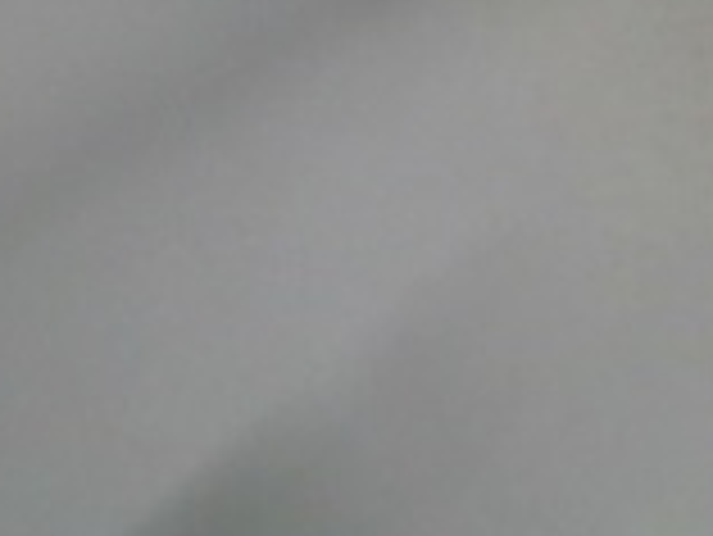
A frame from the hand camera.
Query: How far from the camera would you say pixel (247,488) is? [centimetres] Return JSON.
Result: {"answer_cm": 15.1}
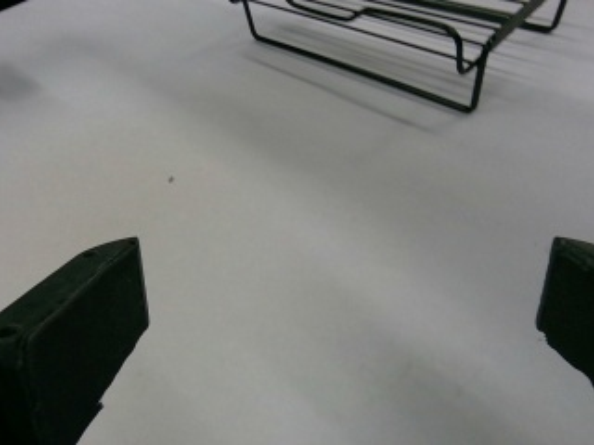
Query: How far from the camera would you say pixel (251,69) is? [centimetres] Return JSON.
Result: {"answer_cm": 30.9}
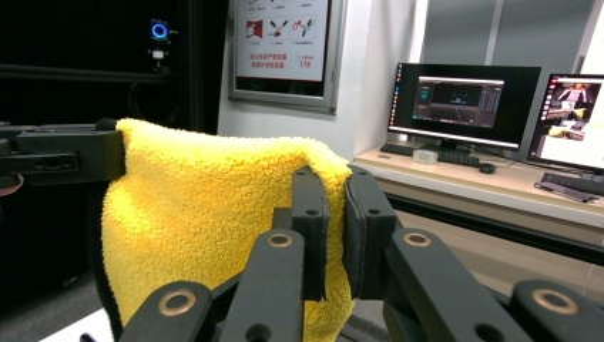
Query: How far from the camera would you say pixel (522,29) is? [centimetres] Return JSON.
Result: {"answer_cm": 144.6}
